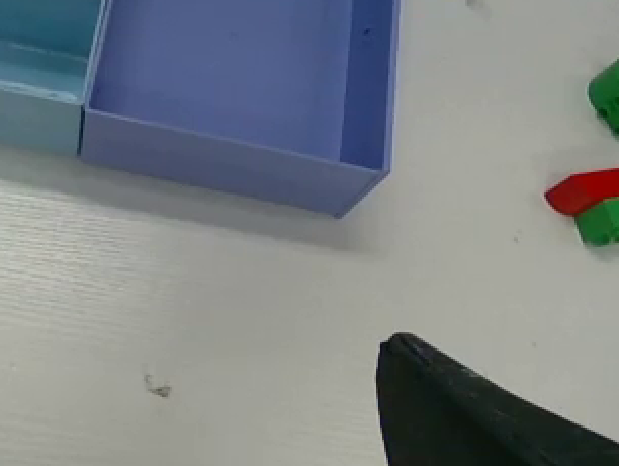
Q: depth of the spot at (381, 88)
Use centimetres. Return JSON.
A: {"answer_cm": 46.4}
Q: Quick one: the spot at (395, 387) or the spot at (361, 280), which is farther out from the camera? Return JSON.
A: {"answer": "spot at (361, 280)"}
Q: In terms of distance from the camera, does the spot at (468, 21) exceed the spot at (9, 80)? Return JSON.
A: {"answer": true}
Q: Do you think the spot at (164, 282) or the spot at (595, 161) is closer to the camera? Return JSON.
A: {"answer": "spot at (164, 282)"}
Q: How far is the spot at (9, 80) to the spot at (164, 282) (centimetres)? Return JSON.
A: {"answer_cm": 15.5}
